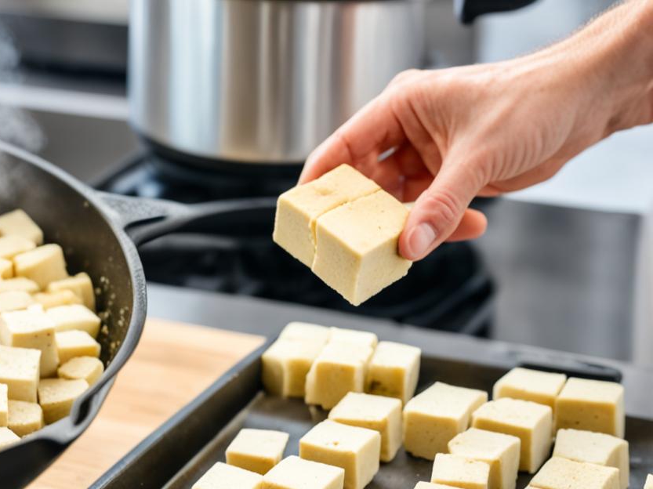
Operator: Depth of the tofu cube at (361, 247) from the viewer?
Robot: Approx. 32.2 inches.
Operator: How broad is the tofu cube at (361, 247)?
Robot: Approx. 2.1 inches.
Operator: how far apart the pot handle at (172, 213) and the tofu cube at (361, 247)
Robot: Approx. 4.3 inches.
